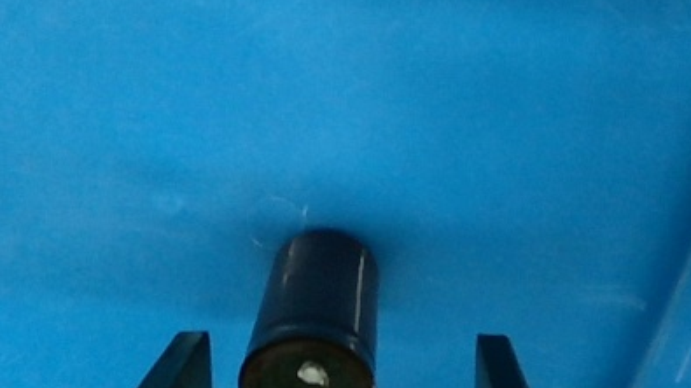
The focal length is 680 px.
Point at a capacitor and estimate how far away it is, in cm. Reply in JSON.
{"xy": [305, 380], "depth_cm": 14.2}
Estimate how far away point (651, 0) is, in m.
0.16
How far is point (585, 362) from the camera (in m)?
0.20
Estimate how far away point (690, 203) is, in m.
0.18
